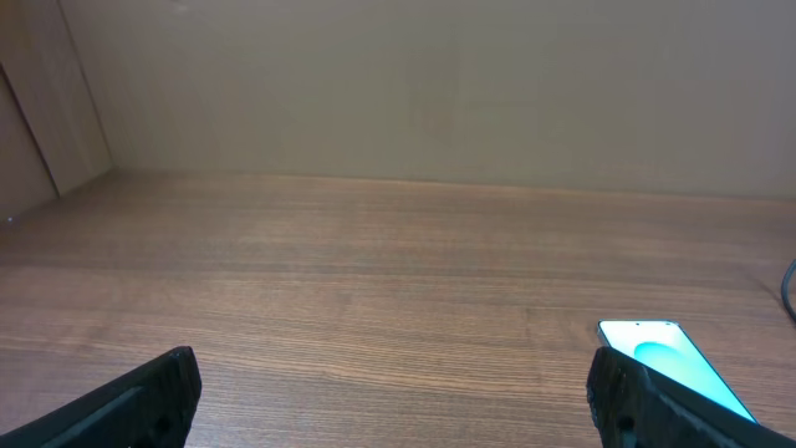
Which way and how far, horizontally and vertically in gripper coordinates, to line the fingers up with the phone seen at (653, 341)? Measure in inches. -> You'd move 8 inches to the right and 6 inches down.
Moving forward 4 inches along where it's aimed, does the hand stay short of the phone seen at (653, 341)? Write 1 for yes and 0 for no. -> 1
